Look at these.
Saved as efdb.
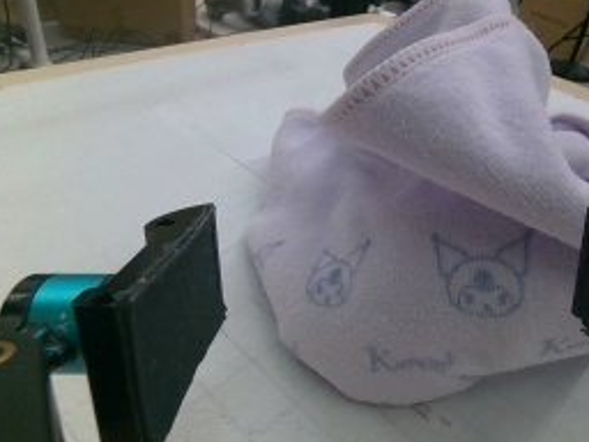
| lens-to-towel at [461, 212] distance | 16.7 centimetres |
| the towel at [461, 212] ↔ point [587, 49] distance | 290.5 centimetres |
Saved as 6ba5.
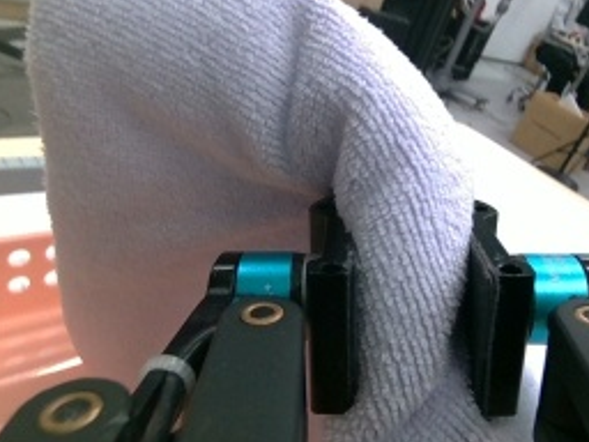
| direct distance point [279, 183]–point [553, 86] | 399.3 centimetres |
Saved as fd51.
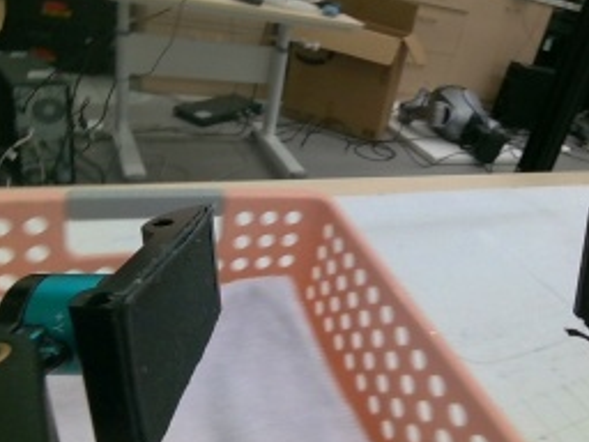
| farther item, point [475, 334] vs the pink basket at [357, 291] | point [475, 334] |
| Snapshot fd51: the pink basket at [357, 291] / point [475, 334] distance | 13.0 centimetres |
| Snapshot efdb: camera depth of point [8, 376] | 5.9 centimetres |
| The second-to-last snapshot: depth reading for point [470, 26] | 352.8 centimetres |
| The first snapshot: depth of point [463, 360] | 16.7 centimetres |
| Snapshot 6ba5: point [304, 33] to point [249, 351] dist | 5.4 centimetres |
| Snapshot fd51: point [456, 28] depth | 287.1 centimetres |
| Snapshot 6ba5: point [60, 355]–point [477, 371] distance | 22.7 centimetres |
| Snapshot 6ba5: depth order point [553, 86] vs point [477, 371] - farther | point [553, 86] |
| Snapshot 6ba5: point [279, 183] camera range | 9.5 centimetres |
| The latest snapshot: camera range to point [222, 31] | 203.0 centimetres |
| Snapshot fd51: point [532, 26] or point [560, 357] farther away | point [532, 26] |
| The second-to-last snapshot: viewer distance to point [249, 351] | 6.4 centimetres |
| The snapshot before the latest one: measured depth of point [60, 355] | 25.2 centimetres |
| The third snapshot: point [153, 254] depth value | 8.2 centimetres |
